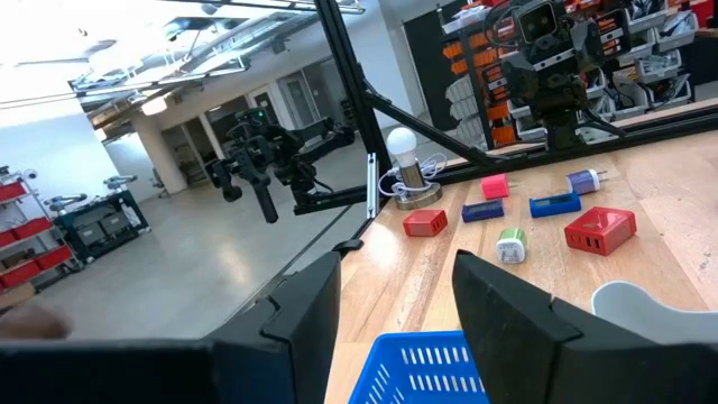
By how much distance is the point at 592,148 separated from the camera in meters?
0.638

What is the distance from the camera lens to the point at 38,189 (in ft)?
12.857

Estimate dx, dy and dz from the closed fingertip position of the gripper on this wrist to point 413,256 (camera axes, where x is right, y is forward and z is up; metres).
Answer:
(0.066, 0.420, -0.056)

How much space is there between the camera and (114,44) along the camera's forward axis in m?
4.114

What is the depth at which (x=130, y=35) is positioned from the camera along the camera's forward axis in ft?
13.395

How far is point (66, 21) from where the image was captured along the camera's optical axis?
11.851 feet

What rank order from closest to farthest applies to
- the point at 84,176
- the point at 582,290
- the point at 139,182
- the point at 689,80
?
the point at 582,290 → the point at 689,80 → the point at 84,176 → the point at 139,182

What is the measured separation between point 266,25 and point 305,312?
5.341 m

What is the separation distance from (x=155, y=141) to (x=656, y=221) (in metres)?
5.152

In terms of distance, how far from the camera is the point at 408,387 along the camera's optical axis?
11.59 inches

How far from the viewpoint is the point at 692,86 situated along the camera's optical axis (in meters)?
1.811

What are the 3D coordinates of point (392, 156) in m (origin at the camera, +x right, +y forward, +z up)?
(0.060, 0.704, 0.093)

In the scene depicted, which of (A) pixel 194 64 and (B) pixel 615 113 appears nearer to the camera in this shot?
(B) pixel 615 113

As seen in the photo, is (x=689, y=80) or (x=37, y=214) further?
(x=37, y=214)

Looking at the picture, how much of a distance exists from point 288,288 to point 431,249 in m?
0.466

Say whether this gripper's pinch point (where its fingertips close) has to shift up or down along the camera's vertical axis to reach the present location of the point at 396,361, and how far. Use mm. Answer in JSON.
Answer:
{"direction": "down", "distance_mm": 108}

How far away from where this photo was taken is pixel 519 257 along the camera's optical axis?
0.417 meters

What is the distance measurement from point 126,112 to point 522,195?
5.072 meters

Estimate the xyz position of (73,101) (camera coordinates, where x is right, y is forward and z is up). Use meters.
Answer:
(-3.306, 4.145, 1.188)

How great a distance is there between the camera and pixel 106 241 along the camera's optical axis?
14.290ft

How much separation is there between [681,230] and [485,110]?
240.2 centimetres

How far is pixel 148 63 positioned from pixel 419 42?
3.293m

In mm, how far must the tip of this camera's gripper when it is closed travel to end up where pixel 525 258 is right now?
370

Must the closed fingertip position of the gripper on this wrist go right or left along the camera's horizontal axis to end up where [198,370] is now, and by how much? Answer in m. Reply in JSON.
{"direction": "left", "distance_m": 0.027}

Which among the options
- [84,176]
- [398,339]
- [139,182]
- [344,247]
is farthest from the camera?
[139,182]

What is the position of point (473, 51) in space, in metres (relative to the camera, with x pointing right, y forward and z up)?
(0.769, 2.464, 1.045)

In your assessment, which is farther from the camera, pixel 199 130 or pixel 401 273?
pixel 199 130
